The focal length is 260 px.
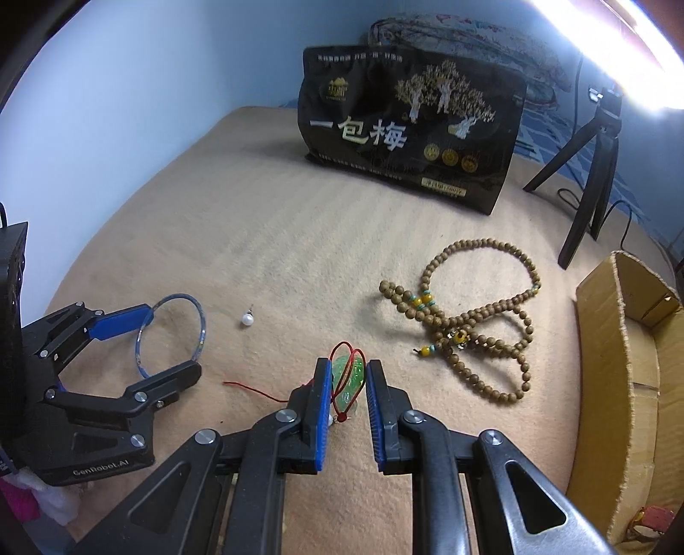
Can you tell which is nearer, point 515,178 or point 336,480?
point 336,480

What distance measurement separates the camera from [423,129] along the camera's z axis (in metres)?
0.210

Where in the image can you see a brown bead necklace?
(478, 316)

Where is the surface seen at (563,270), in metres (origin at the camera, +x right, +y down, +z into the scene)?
(0.221, -0.026, 0.197)

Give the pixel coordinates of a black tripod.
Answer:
[589,179]

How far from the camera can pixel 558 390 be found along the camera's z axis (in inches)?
5.35

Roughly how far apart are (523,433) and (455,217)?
19.9cm

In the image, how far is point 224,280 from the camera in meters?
0.202

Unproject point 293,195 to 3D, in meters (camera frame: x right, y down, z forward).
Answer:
(-0.053, -0.106, 0.258)

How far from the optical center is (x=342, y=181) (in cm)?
26.8

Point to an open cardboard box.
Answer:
(619, 363)

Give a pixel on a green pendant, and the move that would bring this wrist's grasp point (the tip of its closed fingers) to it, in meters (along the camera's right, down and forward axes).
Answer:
(349, 376), offset (0.001, 0.002, -0.005)

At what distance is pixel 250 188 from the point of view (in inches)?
10.72

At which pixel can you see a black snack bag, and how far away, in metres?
(406,127), 0.217 metres

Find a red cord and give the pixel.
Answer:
[256, 391]

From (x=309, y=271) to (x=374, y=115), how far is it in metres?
0.177

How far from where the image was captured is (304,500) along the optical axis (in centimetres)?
11.6

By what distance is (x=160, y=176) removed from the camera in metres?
0.324

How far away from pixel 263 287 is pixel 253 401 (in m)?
0.087

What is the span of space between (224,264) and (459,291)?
0.196 m

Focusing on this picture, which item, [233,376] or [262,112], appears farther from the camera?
[262,112]

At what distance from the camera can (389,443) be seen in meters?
0.072

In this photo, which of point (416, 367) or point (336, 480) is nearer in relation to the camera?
point (336, 480)
